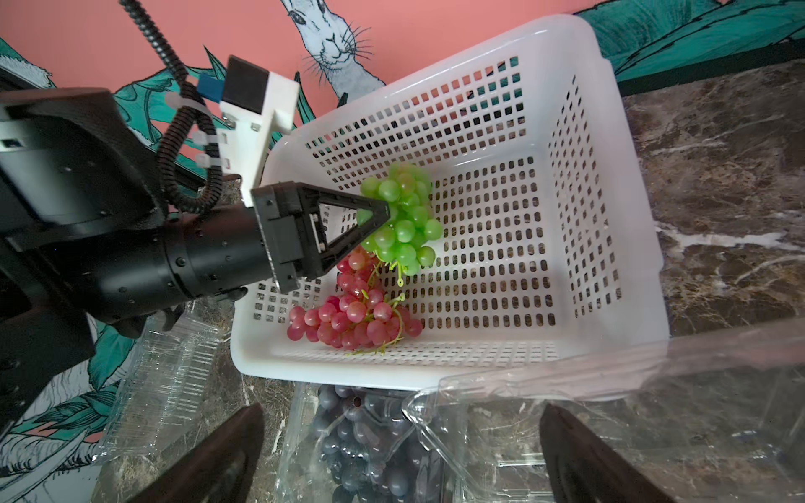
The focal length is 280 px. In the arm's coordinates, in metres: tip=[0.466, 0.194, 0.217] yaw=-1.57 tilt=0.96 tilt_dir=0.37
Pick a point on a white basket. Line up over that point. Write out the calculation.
White basket: at (541, 283)
Spot straight below the gripper: (499, 402)
Error right in the picture ≈ 0.051 m
Error up in the picture ≈ 0.094 m
Picture right, in the arm's axes = (cos(yaw), sin(yaw)) = (cos(-1.57), sin(-1.57)) = (0.001, -1.000)
Picture up, in the arm's axes = (-sin(yaw), cos(yaw)) = (1.000, 0.001)
Move = error right × picture right + error up × picture up = 0.051 × (0.001, -1.000) + 0.094 × (1.000, 0.001) = (0.094, -0.051) m
Goal = tip + move = (0.466, 0.194) + (0.094, -0.051) = (0.560, 0.143) m
Length of the move = √(0.094² + (-0.051)²) = 0.107 m
Lined up already (within 0.02 m)? 0.107 ≥ 0.02, so no
